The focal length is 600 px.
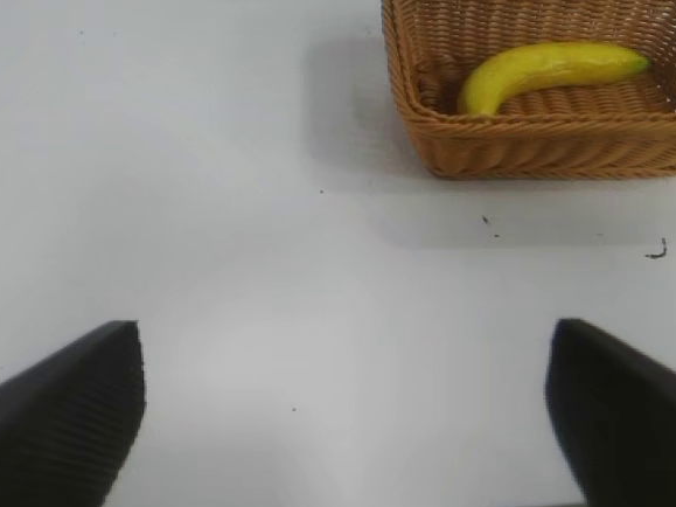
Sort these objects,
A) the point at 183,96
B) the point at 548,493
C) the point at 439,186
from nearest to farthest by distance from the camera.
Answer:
the point at 548,493, the point at 439,186, the point at 183,96

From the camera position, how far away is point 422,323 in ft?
1.34

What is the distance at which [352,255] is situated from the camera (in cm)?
44.2

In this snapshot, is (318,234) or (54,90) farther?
(54,90)

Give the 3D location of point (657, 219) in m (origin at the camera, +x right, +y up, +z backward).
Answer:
(0.247, 0.027, -0.462)

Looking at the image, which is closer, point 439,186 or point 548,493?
point 548,493

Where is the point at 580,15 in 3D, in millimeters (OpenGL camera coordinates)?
(216, 212, -530)

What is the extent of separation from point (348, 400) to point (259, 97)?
29.8 centimetres

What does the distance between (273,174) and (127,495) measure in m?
0.26

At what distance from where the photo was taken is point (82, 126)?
0.53 metres

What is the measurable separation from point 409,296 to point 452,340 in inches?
1.70

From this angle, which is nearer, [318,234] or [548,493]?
[548,493]

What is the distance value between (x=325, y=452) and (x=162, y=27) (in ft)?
1.50

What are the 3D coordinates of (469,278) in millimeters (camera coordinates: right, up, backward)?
(94, -18, -429)

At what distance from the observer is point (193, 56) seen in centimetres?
58.2

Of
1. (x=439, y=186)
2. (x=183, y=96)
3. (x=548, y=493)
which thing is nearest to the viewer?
(x=548, y=493)

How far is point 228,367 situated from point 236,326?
0.097 ft

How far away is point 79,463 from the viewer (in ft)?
0.33

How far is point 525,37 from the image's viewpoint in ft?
1.77

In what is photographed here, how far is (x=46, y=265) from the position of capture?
1.431ft

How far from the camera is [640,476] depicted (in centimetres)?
9.1

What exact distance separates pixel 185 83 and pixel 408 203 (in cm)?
24.4

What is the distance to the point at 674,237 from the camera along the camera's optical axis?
45.1 cm
